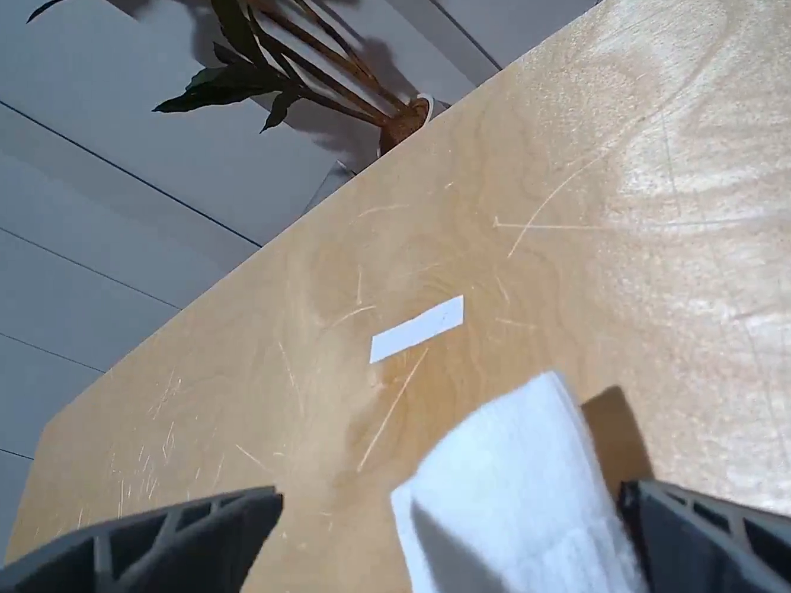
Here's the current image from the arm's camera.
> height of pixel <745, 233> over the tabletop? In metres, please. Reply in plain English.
Its height is 0.00 m.
